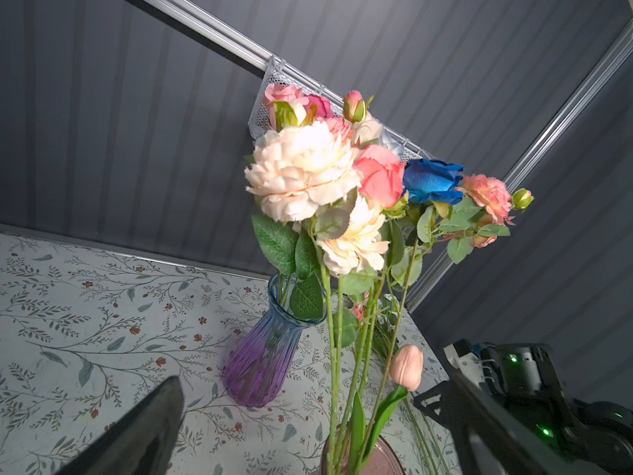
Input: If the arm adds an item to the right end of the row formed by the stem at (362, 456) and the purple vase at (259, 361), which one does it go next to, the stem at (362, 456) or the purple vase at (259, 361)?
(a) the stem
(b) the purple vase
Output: (a)
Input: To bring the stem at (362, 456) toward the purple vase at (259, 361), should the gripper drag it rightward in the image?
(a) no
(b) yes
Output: (a)
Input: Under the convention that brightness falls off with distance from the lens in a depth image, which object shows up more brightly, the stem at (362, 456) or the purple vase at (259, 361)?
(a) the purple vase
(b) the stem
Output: (b)
